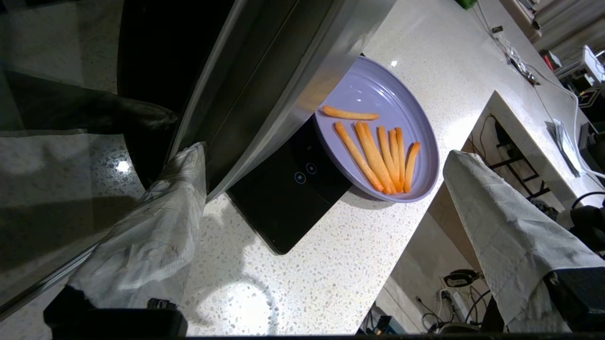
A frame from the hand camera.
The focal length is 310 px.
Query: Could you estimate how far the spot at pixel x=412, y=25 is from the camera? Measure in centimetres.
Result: 57.5
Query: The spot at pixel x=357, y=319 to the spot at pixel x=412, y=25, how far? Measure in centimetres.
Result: 53.2
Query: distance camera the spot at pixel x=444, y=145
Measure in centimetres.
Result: 47.7
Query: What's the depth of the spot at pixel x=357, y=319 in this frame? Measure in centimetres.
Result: 27.6
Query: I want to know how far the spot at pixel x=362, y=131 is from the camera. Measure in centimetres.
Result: 35.0
